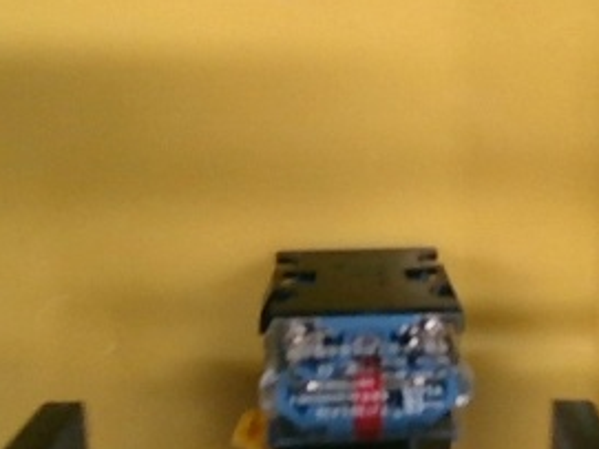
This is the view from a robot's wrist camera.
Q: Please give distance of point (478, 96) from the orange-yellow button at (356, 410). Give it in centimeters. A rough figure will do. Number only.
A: 6
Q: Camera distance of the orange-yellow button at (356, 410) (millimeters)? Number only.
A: 148
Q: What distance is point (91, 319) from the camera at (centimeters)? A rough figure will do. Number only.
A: 18
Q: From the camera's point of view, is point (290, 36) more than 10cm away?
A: yes
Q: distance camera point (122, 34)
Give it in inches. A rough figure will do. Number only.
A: 6
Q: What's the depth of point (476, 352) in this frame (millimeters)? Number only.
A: 181
